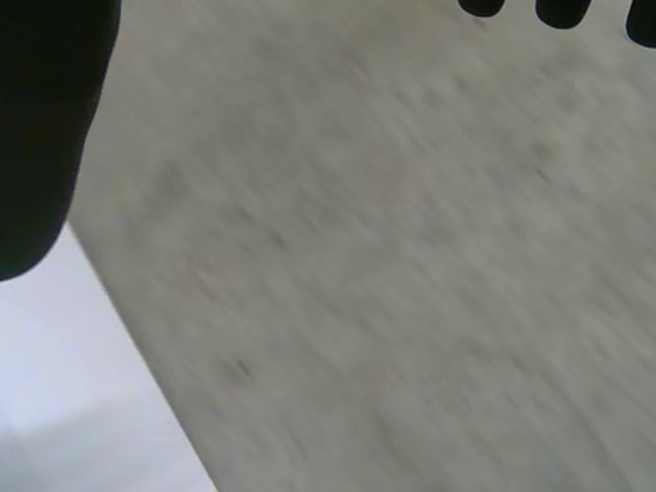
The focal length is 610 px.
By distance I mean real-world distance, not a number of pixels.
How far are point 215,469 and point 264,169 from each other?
0.275m

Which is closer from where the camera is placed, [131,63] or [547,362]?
[547,362]

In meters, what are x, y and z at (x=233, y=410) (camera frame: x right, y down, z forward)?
(-0.084, 0.147, 0.555)

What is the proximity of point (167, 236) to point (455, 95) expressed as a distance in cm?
29.6

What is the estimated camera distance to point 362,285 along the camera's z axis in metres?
0.531

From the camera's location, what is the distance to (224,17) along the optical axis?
58.1 centimetres

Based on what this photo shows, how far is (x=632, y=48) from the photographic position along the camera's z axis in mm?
483

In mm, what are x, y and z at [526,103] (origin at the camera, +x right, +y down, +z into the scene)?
(170, -122, 503)

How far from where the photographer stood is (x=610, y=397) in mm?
473

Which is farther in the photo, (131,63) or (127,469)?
(131,63)

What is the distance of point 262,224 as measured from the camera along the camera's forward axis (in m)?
0.558

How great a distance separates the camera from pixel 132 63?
0.603 m

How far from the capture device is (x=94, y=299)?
22.32 inches

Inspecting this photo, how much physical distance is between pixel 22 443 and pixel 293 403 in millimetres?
218

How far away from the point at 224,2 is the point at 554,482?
521mm

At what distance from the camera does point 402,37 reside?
1.754 ft

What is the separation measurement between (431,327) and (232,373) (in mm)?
185

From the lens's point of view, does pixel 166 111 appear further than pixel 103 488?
Yes

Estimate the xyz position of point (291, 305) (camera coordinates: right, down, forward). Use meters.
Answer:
(-0.031, 0.053, 0.547)

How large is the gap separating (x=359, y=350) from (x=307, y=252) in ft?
0.322

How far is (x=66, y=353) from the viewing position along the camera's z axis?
0.487m
